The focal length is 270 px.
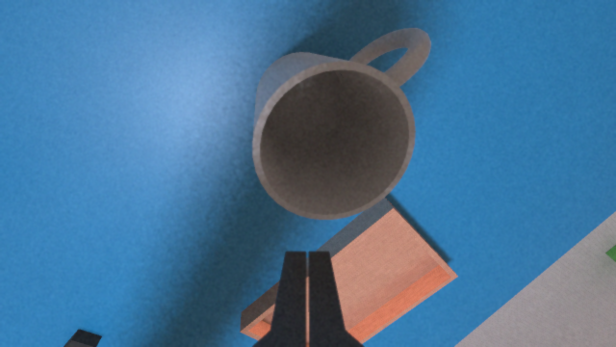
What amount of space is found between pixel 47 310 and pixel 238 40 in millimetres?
314

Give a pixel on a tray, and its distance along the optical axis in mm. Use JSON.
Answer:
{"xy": [369, 275], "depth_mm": 308}

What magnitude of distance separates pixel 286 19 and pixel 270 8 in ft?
0.040

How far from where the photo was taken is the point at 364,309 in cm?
33.4

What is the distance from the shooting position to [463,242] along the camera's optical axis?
0.314 meters

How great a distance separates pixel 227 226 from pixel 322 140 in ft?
0.397

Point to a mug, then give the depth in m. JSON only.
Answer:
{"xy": [336, 127], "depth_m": 0.219}

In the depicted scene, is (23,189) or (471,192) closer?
(23,189)

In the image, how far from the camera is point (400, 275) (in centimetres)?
31.7

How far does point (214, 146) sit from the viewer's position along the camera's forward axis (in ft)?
0.714

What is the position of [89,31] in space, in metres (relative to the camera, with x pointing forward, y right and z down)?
(0.173, -0.141, -0.091)

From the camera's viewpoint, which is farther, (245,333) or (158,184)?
(245,333)

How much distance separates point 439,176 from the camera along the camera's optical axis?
0.877 feet

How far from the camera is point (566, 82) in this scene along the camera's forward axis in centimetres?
24.4

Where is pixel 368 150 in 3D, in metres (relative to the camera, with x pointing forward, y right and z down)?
(0.161, 0.036, -0.014)

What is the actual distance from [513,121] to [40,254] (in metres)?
0.444

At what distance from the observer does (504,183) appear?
0.934ft

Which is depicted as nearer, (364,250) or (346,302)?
(364,250)

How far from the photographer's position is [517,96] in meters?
0.242
